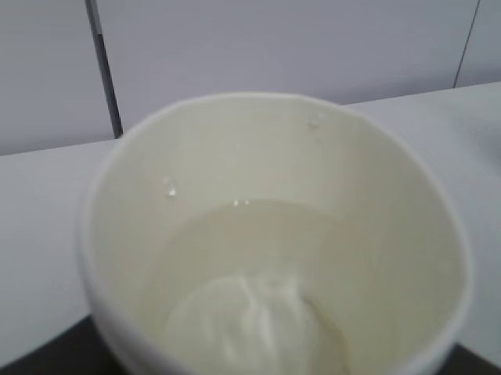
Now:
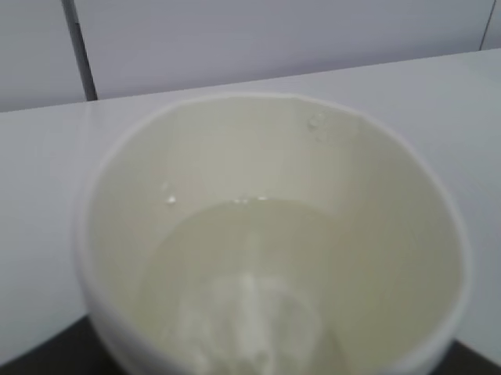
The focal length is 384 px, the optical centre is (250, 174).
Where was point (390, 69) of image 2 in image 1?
[371, 110]
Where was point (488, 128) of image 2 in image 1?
[445, 167]
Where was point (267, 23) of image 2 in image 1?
[266, 72]
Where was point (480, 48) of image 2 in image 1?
[454, 86]
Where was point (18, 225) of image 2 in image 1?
[76, 249]
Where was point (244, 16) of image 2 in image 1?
[247, 68]
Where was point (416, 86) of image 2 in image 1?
[391, 127]
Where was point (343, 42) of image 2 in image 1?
[331, 86]
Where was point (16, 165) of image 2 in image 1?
[66, 199]
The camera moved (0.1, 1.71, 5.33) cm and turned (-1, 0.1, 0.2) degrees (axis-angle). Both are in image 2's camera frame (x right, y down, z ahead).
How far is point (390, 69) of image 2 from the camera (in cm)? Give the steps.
In image 1: (371, 110)
Lens distortion: small
Without the rotation = (371, 110) rotated by (1, -0.1, -0.2) degrees = (370, 103)
Shift in y = 103 − 69 = 34 px
Pixels from centre = 103 − 174 = -71 px
Depth = (focal length × move down − pixels from centre × move ahead) ÷ shift = (384 × 1.71 − (-71) × 5.33) ÷ 34 = (656.64 − (-378.43)) ÷ 34 = 1035.07 ÷ 34 = 30.4 cm
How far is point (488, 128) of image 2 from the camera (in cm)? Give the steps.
In image 1: (445, 167)
Lens distortion: small
Without the rotation = (445, 167) rotated by (1, -0.1, -0.2) degrees = (444, 160)
Shift in x = 444 − 488 = -44 px
Pixels from centre = 444 − 250 = 194 px
Depth = (focal length × move right − pixels from centre × move ahead) ÷ shift = (384 × 0.1 − 194 × 5.33) ÷ (-44) = (38.4 − 1034.02) ÷ (-44) = -995.62 ÷ (-44) = 22.6 cm
